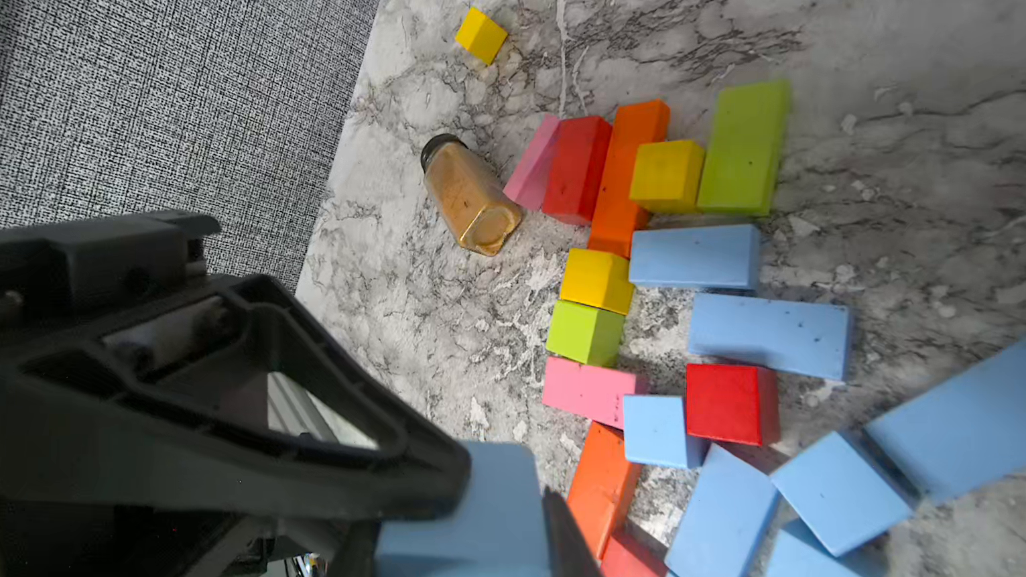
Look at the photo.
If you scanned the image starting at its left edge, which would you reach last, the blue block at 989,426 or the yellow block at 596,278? the blue block
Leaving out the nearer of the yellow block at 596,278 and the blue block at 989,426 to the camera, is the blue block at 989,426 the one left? no
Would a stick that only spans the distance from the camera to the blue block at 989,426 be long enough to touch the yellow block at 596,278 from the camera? no
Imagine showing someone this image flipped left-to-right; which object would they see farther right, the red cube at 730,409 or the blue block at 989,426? the red cube
